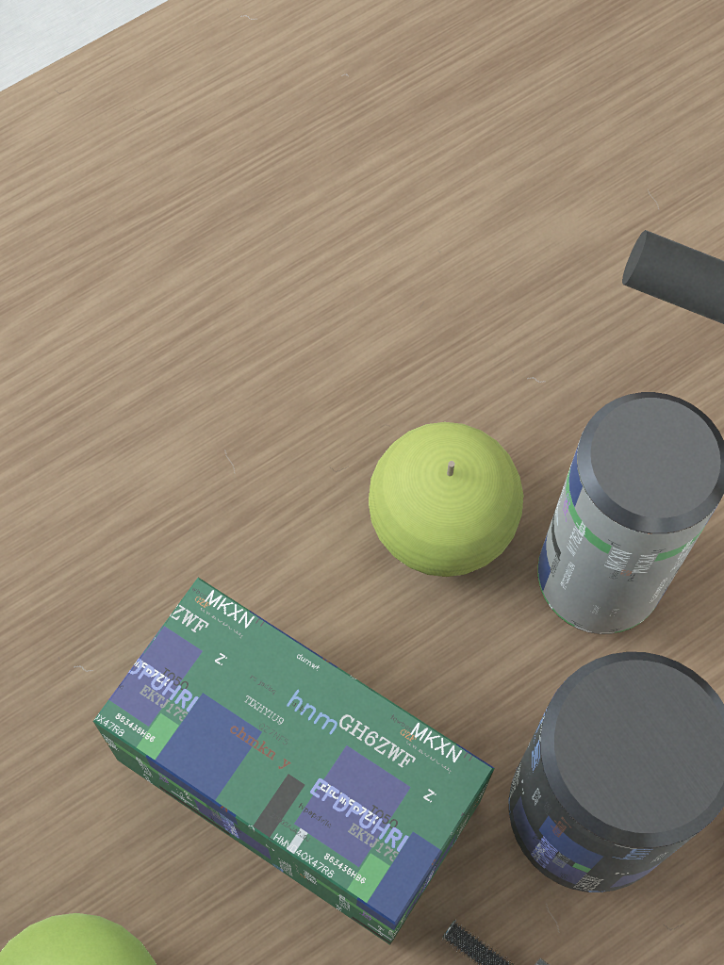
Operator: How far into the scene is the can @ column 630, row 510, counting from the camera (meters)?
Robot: Approximately 0.561 m.
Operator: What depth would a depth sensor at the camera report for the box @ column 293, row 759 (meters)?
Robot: 0.592 m or so.
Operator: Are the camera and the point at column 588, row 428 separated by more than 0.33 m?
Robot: yes
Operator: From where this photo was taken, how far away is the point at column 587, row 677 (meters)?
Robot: Depth: 0.552 m.
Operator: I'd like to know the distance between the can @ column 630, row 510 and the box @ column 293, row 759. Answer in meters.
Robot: Looks like 0.150 m.
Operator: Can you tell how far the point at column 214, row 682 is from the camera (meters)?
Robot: It's roughly 0.602 m from the lens.
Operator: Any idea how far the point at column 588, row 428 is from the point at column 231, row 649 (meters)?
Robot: Roughly 0.154 m in a straight line.
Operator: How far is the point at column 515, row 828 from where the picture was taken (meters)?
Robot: That's 0.642 m.
